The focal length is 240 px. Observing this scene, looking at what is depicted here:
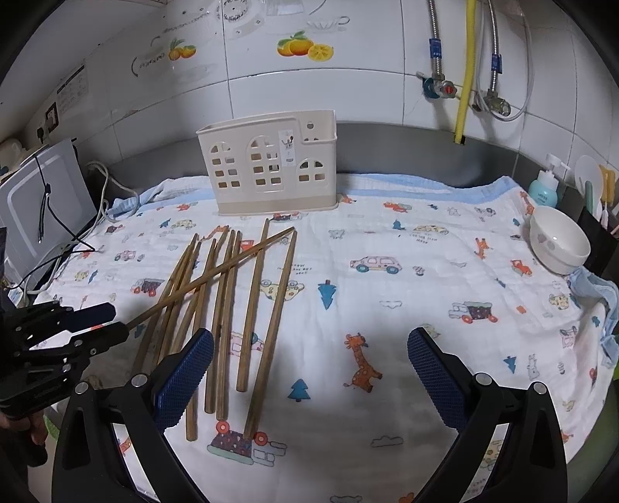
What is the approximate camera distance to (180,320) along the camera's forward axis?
0.211m

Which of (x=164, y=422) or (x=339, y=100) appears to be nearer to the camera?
(x=164, y=422)

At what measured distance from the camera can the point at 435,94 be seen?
1.035 ft

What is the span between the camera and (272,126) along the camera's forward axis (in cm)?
26.1

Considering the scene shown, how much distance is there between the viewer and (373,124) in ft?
1.212

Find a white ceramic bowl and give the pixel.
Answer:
(557, 242)

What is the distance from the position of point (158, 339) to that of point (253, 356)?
10.3 centimetres

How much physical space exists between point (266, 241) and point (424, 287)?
191 millimetres

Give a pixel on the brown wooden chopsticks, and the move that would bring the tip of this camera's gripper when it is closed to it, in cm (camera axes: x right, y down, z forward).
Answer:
(229, 301), offset (-8.0, 0.1, 9.6)

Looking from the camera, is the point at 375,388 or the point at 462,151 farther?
the point at 462,151

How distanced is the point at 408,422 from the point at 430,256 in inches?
7.52

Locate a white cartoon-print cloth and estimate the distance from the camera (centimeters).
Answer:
(387, 217), 32.7 centimeters

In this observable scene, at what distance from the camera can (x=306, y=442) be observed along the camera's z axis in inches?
5.08

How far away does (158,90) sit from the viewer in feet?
1.067

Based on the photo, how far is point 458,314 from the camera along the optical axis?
0.196 meters

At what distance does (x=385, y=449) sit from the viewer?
0.119 meters

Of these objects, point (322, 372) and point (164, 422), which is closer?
point (164, 422)

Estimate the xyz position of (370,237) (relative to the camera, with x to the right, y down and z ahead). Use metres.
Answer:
(0.077, -0.033, 0.290)

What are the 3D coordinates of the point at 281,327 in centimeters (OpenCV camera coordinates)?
(-2.4, 5.7, 20.3)
